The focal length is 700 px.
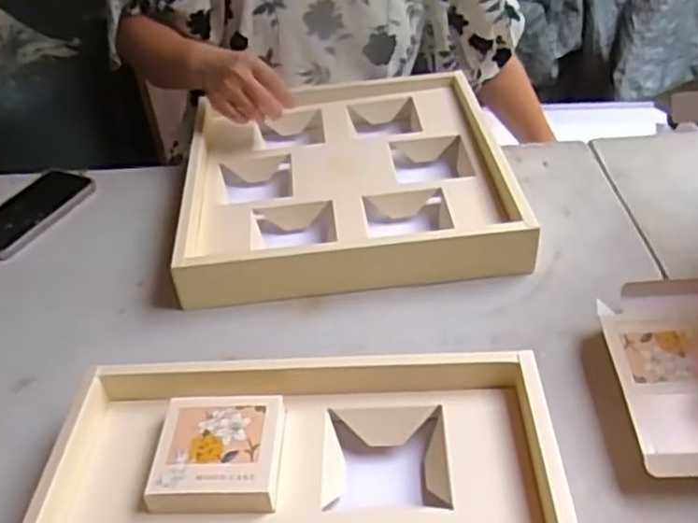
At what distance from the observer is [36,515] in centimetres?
45.0

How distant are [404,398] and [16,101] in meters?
1.827

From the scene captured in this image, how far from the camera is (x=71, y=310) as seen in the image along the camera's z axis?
69.6 cm

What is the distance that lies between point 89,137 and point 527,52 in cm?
125.9

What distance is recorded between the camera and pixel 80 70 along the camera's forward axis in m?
2.013

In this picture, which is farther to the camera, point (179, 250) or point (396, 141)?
point (396, 141)

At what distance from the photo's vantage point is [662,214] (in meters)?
0.766

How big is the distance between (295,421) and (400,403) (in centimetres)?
8.1

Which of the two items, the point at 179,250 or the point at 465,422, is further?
the point at 179,250

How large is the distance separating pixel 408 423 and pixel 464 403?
1.77 inches

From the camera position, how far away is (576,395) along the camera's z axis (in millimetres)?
572

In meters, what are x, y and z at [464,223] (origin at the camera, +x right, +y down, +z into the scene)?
(0.119, -0.039, 0.716)

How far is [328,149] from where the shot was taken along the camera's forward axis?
0.833 meters

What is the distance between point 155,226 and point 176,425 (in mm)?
333

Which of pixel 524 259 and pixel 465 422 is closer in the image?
pixel 465 422

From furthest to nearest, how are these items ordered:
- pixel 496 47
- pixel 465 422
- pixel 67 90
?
pixel 67 90, pixel 496 47, pixel 465 422

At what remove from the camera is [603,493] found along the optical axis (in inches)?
19.69

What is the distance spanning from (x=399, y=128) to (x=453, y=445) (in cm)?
53.4

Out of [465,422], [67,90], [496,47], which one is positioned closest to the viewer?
[465,422]

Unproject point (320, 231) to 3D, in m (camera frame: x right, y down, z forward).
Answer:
(-0.031, -0.033, 0.767)

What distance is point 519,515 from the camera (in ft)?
1.493

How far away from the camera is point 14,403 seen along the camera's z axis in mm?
605

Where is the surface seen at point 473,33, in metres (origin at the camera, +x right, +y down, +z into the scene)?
(0.194, -0.357, 1.095)
